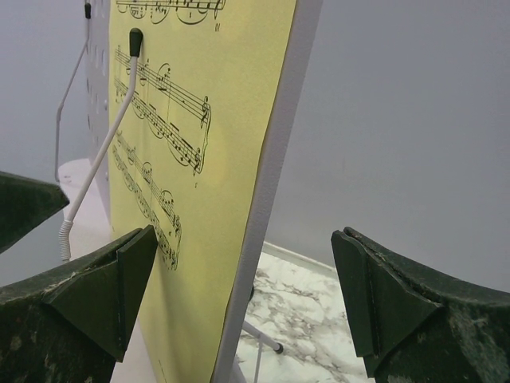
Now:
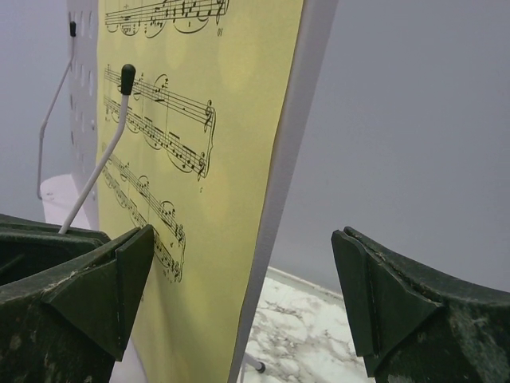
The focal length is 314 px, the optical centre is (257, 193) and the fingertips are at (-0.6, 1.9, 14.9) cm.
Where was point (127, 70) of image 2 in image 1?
[136, 32]
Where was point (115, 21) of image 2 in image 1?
[125, 2]
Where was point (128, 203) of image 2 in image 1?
[135, 186]
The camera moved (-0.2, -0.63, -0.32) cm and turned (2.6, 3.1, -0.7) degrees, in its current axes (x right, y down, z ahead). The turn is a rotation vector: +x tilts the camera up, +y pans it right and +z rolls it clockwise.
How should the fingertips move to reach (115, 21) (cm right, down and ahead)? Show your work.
In image 1: (125, 2)
Lens distortion: small
With the camera's turn undone = (125, 2) rotated by (-2.6, -3.1, 0.7) degrees = (111, 15)
Shift in y = 15 − 21 = -6 px, too small to triangulate
Depth ≈ 17.6 cm
Right of the camera ≈ -8.1 cm
Down from the camera ≈ -9.8 cm
Offset = (right, down, depth) − fingertips = (-8.1, -9.8, 17.6) − (-0.6, 1.9, 14.9) = (-7.5, -11.7, 2.7) cm
Is that point where the fingertips would close? no
